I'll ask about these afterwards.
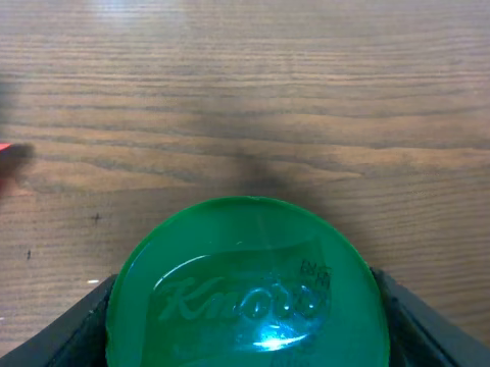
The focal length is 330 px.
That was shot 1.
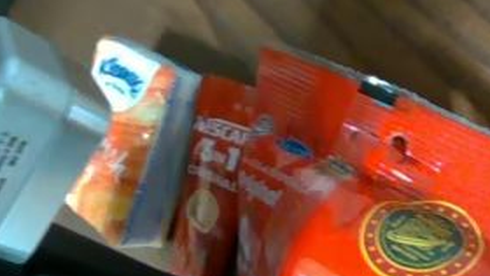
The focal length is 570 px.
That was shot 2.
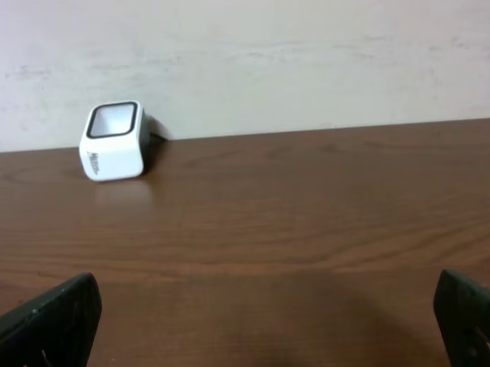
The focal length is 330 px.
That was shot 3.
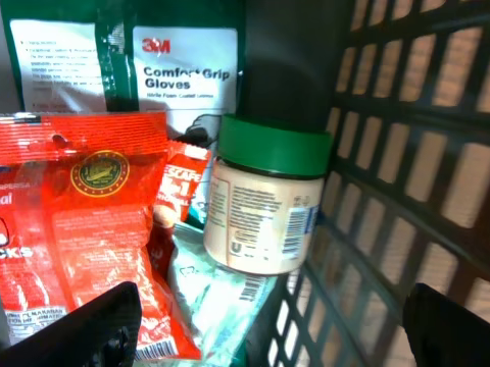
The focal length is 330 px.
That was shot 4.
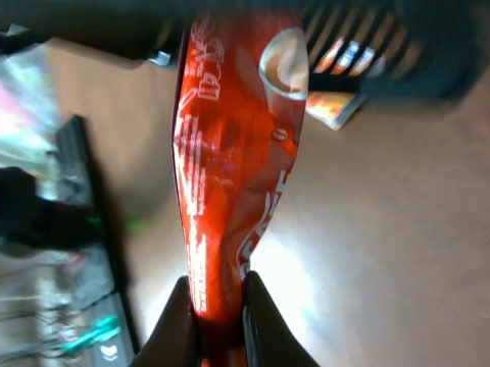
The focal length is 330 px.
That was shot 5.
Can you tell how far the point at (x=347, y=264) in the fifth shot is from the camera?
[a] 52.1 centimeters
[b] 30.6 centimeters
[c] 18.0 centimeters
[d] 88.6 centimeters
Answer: b
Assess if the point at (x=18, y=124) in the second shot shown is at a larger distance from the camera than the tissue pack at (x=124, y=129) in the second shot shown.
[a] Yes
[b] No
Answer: b
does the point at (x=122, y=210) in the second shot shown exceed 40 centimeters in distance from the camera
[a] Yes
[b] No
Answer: b
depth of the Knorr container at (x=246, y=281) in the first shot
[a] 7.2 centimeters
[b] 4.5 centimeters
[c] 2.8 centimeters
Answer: a
